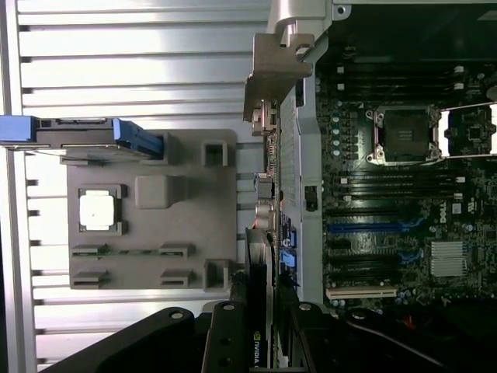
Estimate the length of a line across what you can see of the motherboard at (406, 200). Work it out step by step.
Real span: about 30.4 cm
Endpoints: (406, 64), (406, 304)
Span in the image = 304 - 64 = 240 px
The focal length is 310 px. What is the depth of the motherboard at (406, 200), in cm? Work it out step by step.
Distance from the camera = focal length * real span / span in the image = 310 * 30.4 / 240 = 39.3 cm
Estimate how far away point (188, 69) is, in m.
0.399
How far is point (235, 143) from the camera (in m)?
0.401
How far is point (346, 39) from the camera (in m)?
0.313
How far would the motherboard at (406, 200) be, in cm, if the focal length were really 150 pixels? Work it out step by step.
Distance from the camera = focal length * real span / span in the image = 150 * 30.4 / 240 = 19.0 cm
